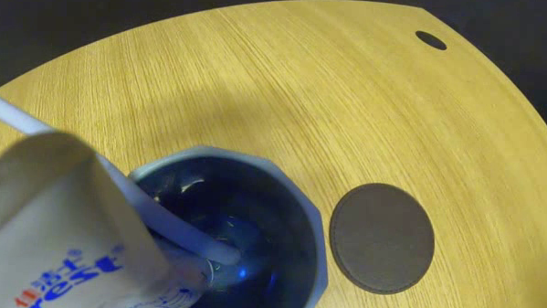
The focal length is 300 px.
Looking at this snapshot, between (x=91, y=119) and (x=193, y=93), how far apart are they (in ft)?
0.373

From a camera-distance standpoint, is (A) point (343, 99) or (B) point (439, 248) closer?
(B) point (439, 248)

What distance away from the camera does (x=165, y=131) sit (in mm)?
267

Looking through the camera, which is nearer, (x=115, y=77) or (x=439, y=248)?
(x=439, y=248)

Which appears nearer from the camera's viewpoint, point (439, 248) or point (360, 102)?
point (439, 248)

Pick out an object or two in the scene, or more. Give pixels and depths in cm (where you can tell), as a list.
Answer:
- dark round coaster (382,238)
- blue-grey cup (309,269)
- white toothpaste tube (30,260)
- wooden desktop (268,86): 30.9 cm

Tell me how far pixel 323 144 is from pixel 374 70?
0.159 m

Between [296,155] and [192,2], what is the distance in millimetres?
286

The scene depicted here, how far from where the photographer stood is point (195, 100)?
0.290 metres

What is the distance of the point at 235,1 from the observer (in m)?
0.379

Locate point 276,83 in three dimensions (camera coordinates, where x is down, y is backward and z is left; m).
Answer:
(-0.087, -0.312, -0.006)

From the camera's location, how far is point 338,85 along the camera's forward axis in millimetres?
321

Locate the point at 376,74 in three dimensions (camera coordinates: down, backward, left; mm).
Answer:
(-118, -342, -132)

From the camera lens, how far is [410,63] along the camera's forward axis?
36.9cm

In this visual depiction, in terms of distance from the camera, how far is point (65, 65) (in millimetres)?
317

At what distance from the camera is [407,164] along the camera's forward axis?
0.893 ft

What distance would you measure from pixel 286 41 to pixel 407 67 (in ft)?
0.551

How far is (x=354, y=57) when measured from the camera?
355 mm
